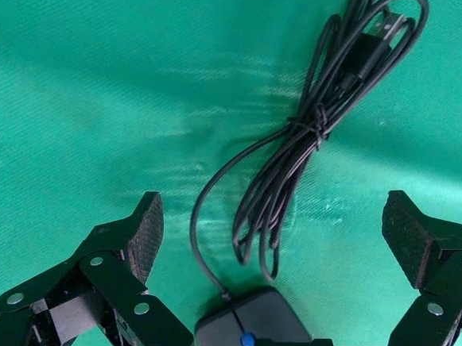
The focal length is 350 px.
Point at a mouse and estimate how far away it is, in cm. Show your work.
Pixel: (254, 328)
Edges: (199, 321), (295, 313)
Span in the image = √((295 − 199)² + (321 − 313)²) = 96 px
True span ≈ 5.8 cm
Distance = focal length × true span ÷ span in the image = 350 × 5.8 ÷ 96 = 21.1 cm
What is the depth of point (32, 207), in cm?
16.2
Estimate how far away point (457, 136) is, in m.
0.202
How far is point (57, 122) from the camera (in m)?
0.153
